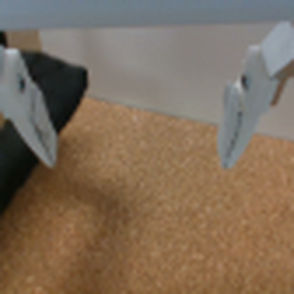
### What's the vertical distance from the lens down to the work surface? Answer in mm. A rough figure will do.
305 mm

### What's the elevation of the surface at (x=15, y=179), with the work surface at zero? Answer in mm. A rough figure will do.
149 mm

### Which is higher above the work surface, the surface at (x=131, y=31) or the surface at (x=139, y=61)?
the surface at (x=131, y=31)

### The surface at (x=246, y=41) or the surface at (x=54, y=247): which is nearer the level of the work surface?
the surface at (x=54, y=247)

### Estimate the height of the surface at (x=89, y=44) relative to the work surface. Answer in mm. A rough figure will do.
78 mm

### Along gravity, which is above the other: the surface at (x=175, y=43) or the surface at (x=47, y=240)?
the surface at (x=175, y=43)

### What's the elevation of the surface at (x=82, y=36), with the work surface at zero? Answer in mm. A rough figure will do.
86 mm

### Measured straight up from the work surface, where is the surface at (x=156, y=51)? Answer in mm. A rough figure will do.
87 mm

